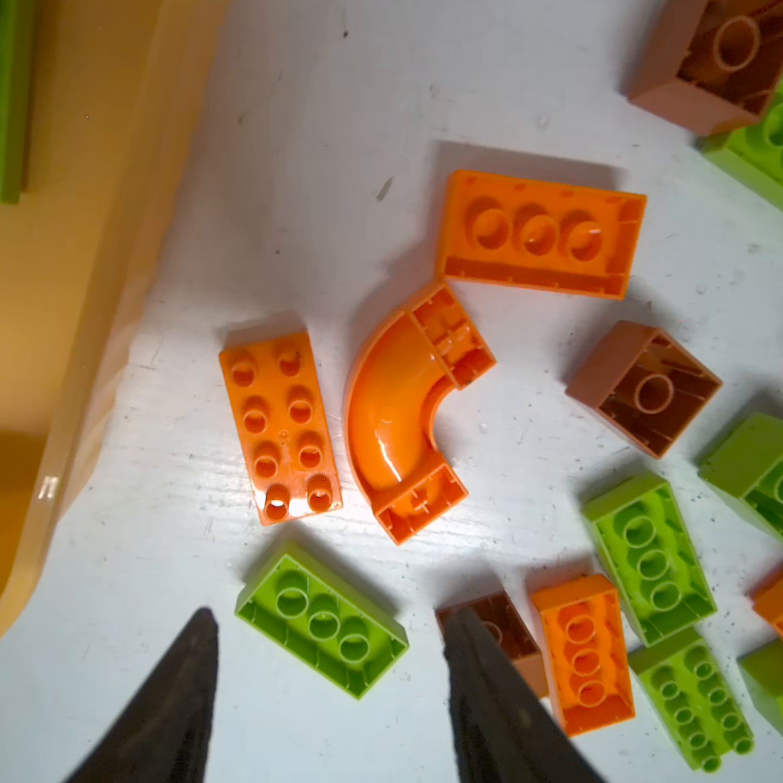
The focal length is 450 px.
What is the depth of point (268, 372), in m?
0.156
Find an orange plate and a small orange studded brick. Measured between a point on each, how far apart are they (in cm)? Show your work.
Orange plate: pixel (552, 237), depth ~ 14.9 cm
Small orange studded brick: pixel (272, 378), depth ~ 15.7 cm
Offset across the image ~ 10.3 cm
Depth offset = 15.7 - 14.9 = 0.8 cm
Distance = sqrt(offset across the image**2 + depth offset**2) = sqrt(10.3**2 + 0.8**2) = 10.3 cm
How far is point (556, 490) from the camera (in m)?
0.182
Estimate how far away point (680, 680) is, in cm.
19.4
